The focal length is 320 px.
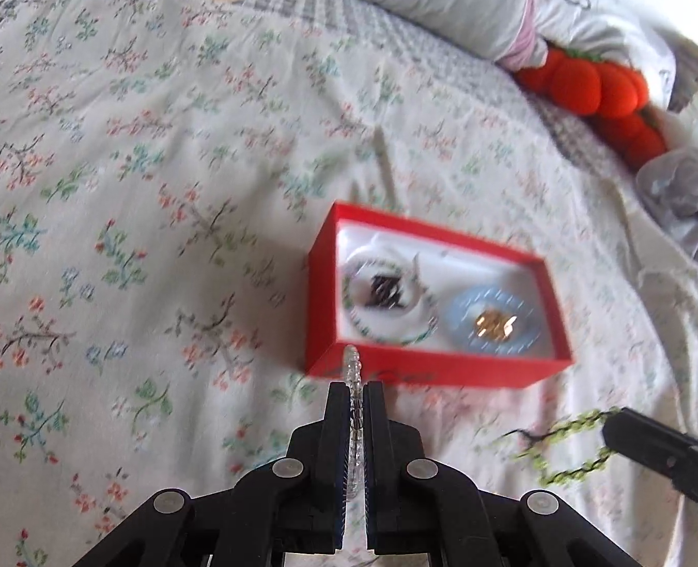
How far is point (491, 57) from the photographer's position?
637mm

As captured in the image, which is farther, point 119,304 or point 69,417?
point 119,304

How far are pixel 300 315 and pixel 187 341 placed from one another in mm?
75

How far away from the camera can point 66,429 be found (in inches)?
5.81

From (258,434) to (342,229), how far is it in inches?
5.22

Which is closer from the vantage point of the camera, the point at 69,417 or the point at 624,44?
the point at 69,417

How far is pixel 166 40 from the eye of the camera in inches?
13.07

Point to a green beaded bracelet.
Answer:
(568, 451)

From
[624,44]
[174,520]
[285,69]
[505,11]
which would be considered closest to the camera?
[174,520]

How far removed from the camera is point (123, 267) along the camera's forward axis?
207mm

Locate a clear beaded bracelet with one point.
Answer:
(352, 366)

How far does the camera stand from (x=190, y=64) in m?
0.35

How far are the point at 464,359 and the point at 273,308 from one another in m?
0.12

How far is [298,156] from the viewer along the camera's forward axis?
0.32 meters

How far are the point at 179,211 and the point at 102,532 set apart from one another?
0.21 m

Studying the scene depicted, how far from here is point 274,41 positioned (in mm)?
366

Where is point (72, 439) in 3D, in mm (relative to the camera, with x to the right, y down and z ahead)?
(-146, 80, 147)

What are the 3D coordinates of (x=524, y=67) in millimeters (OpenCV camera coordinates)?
(379, -478, 670)

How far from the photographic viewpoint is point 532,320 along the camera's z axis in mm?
259
